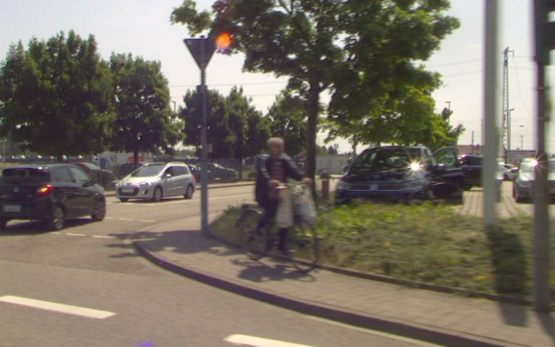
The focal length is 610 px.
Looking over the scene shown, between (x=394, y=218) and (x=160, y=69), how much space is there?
33.6 metres

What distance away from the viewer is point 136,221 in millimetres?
15709

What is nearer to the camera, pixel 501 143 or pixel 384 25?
pixel 501 143

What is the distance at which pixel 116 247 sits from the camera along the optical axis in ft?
35.2

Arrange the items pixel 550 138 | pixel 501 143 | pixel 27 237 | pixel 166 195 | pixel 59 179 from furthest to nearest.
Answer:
pixel 166 195 > pixel 59 179 > pixel 27 237 > pixel 501 143 > pixel 550 138

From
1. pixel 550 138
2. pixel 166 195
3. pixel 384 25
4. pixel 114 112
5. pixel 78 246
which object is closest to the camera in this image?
pixel 550 138

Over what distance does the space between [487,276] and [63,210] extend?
375 inches

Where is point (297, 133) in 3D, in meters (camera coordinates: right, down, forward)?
(1.97, -4.15, 67.93)

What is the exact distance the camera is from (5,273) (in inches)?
310

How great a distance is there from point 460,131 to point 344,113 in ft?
140

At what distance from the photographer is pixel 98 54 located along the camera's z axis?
106 feet

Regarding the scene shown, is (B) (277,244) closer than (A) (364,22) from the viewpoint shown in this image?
Yes

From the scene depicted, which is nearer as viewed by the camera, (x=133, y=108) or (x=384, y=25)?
(x=384, y=25)

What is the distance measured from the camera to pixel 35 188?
12.6 m

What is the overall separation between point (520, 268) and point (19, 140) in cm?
2832

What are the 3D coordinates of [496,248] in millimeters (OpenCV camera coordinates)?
(2508, 833, 7715)

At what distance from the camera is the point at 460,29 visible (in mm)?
16147

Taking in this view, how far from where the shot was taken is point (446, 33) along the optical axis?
1577cm

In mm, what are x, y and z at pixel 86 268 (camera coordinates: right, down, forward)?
(-2682, 1289, 8352)

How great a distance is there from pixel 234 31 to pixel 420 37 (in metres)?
4.12

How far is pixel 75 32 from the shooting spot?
1276 inches

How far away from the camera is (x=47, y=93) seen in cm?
2980

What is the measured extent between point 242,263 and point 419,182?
15.8 feet
